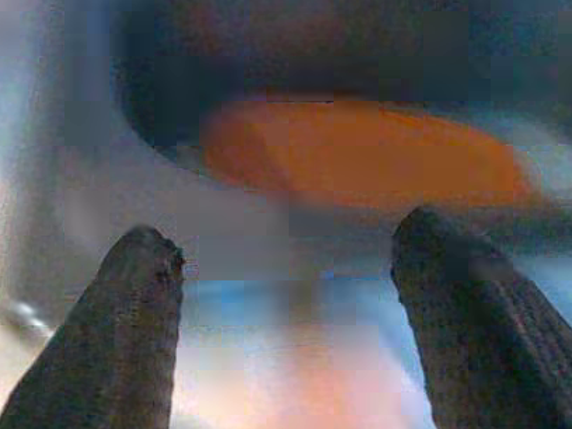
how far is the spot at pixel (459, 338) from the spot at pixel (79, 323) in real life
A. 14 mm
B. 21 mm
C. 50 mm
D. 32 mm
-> C
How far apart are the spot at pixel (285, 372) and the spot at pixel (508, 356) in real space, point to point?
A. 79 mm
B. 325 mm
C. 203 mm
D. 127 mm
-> A
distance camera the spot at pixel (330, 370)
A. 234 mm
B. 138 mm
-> B
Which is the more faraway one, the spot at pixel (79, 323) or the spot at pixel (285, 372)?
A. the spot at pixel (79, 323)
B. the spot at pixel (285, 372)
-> B
